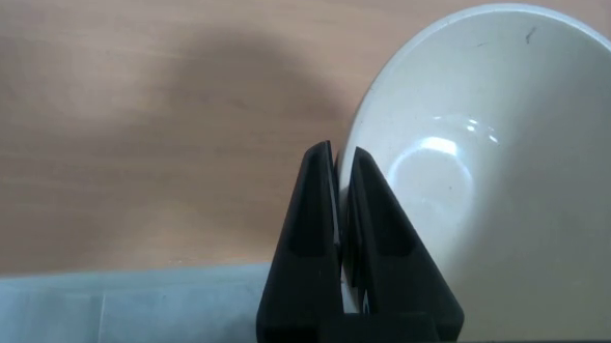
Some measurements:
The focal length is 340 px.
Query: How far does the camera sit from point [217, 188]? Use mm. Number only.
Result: 188
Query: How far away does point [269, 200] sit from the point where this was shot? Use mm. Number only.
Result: 194
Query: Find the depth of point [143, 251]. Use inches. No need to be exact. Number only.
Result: 7
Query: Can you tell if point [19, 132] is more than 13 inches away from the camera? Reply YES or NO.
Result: NO
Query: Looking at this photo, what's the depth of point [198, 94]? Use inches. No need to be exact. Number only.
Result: 8
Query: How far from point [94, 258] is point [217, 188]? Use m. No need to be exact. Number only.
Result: 0.07
